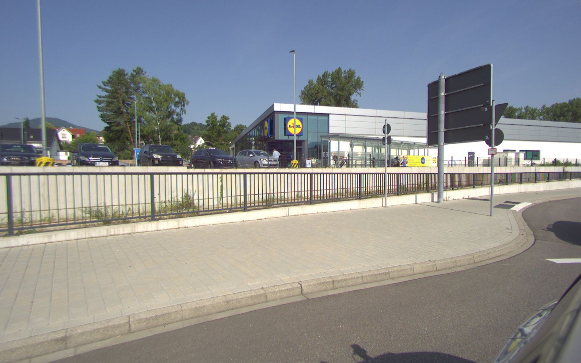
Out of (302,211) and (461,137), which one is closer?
(302,211)

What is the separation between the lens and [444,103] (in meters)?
13.4

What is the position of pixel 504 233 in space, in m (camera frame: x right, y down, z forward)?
(5.23, 1.28, 7.21)

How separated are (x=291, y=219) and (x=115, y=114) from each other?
7589 cm

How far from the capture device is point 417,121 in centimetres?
3842

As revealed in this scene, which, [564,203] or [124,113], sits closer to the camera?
[564,203]

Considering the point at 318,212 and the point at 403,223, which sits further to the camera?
the point at 318,212

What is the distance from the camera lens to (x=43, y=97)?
1283cm

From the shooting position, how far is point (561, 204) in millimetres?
14344

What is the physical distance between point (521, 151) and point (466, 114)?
35.8 meters

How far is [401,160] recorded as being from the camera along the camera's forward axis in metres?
27.6

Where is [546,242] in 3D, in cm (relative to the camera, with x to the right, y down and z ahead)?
(593, 141, 685)

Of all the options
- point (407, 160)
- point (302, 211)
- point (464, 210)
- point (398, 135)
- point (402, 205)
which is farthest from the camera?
point (398, 135)

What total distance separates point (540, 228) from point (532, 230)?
1.35ft

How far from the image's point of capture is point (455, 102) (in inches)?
523

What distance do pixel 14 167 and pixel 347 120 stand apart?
30147 millimetres

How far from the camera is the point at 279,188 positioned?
19924 mm

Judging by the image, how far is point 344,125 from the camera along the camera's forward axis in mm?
35301

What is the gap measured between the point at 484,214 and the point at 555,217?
8.17 feet

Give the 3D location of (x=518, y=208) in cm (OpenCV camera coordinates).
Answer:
(929, 118, 1202)

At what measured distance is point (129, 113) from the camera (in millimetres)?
72397

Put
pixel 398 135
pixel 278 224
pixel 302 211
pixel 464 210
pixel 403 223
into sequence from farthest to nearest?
pixel 398 135
pixel 464 210
pixel 302 211
pixel 403 223
pixel 278 224

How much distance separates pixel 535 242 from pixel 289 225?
5.70 m
